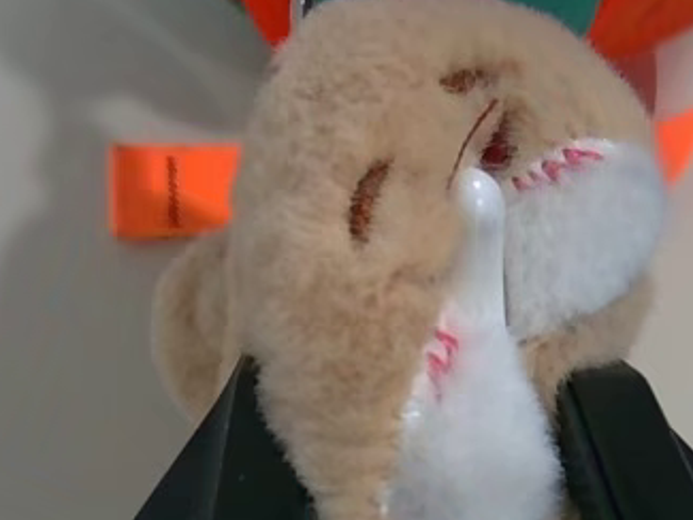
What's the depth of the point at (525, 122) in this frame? 3.1 in
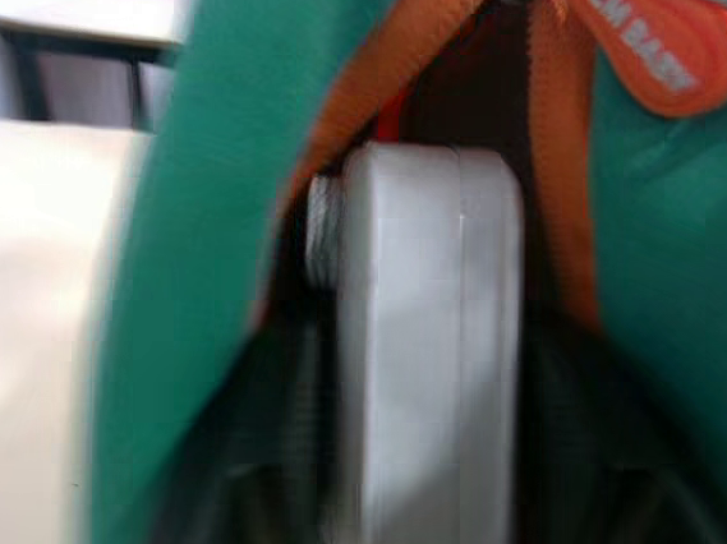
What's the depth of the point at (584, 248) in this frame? 3.2 in
